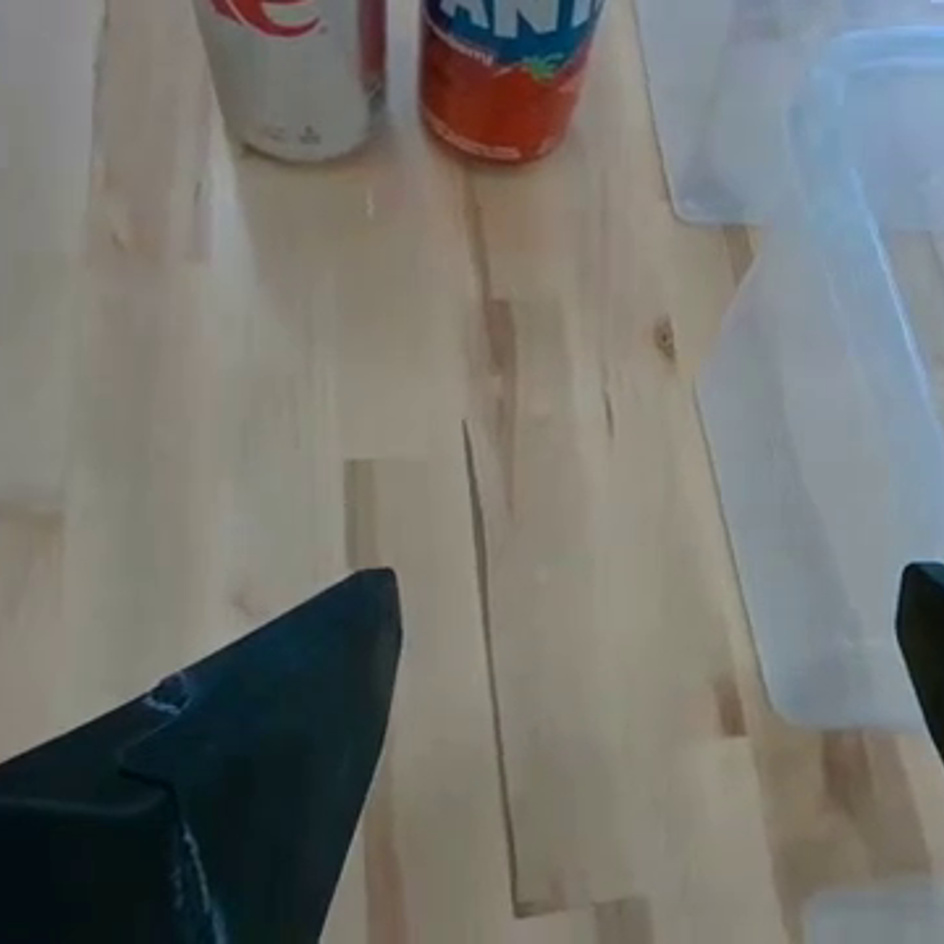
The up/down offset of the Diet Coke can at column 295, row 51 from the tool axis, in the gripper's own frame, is 8.6 centimetres up.
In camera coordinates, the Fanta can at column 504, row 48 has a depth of 29.2 centimetres.
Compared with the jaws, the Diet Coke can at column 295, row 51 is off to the left.
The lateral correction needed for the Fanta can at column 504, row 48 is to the left.
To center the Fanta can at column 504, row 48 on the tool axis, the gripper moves 4.0 centimetres left and 8.8 centimetres up.
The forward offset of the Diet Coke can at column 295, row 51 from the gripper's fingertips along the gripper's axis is 21.6 centimetres.
